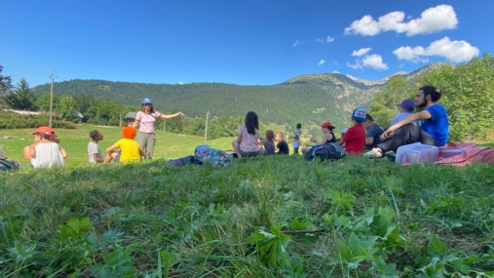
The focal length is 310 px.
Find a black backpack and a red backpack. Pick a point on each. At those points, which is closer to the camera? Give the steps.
Black backpack: pixel (325, 152), depth ≈ 337.0 cm
Red backpack: pixel (465, 154), depth ≈ 247.2 cm
Depths: 247.2 < 337.0
Closer: red backpack
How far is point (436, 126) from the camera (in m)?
3.27
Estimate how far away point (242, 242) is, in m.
1.19
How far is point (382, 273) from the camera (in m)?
1.06
